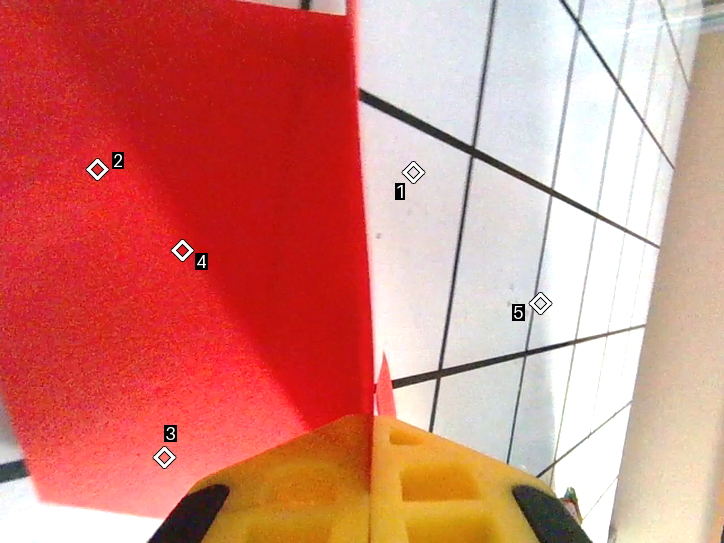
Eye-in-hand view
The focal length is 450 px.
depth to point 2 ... 92 mm
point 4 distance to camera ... 107 mm
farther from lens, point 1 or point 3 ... point 1
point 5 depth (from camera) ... 283 mm
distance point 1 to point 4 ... 93 mm
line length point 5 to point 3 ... 239 mm
